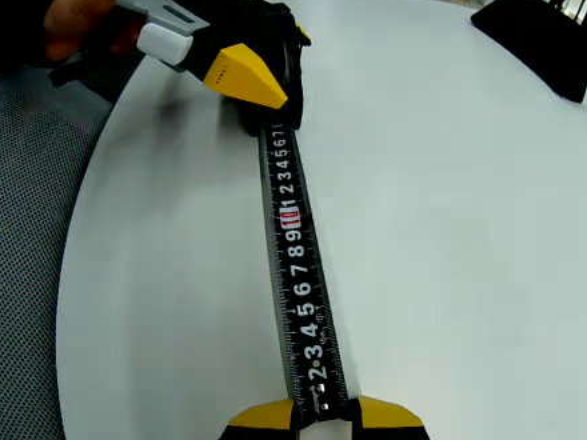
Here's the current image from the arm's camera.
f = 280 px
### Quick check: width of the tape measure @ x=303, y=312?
About 1 in

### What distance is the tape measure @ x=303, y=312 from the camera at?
About 5 in

